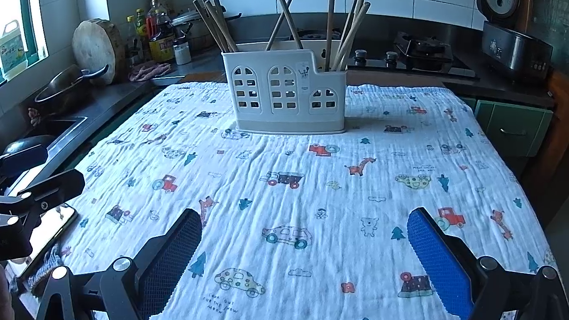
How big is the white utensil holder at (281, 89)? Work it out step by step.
Real size: about 18.8 cm
Edge pixels: (229, 88), (345, 87)
Size in pixels = sqrt((345 - 229)^2 + (88 - 87)^2) = 116 px
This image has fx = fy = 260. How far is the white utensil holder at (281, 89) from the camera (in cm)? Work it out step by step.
Depth = focal length * real size / size in pixels = 260 * 18.8 / 116 = 42.1 cm
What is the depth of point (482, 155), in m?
0.36
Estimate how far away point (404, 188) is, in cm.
30.9
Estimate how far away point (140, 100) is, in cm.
79.0
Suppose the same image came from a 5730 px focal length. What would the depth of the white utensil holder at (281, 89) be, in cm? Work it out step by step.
Depth = focal length * real size / size in pixels = 5730 * 18.8 / 116 = 928.7 cm
